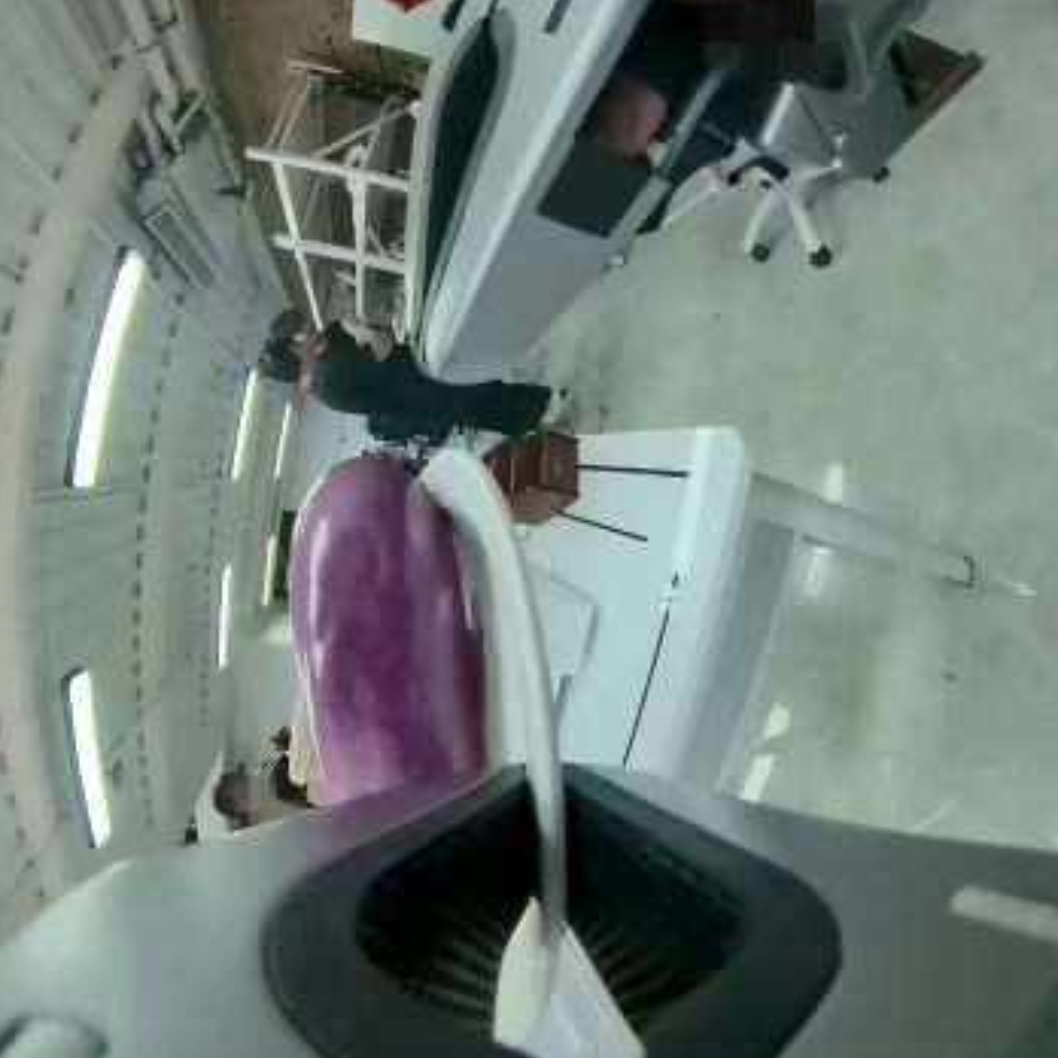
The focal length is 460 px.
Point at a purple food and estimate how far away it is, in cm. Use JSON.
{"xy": [384, 652], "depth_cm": 10.2}
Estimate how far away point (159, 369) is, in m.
2.717
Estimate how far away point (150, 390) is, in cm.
265.8
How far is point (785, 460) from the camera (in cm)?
123.8
